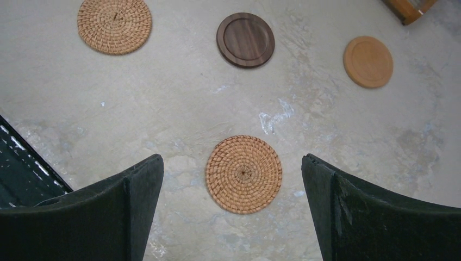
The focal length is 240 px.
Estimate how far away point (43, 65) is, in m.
0.306
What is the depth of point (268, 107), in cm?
35.0
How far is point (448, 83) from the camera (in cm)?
41.5
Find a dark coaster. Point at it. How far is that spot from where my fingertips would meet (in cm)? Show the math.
Where the fingertips would meet: pixel (232, 158), depth ~ 15.0 cm
Dark coaster: pixel (245, 41), depth ~ 35.5 cm
Forward = object depth - fingertip depth = 35.5 - 15.0 = 20.5 cm
Right of the fingertips ~ 1.7 cm
Down from the fingertips ~ -15.6 cm
Straight-line distance = sqrt(forward**2 + right**2 + down**2) = sqrt(20.5**2 + 1.7**2 + (-15.6)**2) = 25.8 cm
